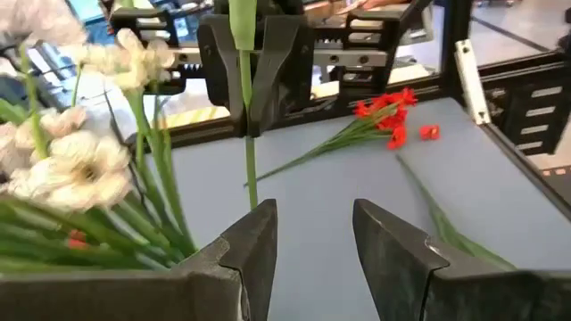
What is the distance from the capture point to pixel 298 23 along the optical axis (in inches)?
6.59

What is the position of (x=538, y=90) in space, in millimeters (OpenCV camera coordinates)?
(473, -138, 541)

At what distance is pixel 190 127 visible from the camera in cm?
69.7

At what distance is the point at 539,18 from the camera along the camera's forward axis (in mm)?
2660

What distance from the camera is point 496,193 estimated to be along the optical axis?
36.3 centimetres

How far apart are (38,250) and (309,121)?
1.687 ft

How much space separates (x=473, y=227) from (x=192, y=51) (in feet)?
1.139

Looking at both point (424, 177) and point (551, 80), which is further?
point (551, 80)

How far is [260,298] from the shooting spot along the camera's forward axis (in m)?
0.076

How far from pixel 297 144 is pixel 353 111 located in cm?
13.8

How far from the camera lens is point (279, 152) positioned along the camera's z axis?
21.68 inches

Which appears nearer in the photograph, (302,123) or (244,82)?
(244,82)

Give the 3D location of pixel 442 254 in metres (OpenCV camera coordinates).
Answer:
(0.034, 0.020, 0.064)

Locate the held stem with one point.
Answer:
(252, 169)

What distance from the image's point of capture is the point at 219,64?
178 mm

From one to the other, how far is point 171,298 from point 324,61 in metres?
0.184

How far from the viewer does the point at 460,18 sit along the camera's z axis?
1.598 feet

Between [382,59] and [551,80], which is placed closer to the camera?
[382,59]
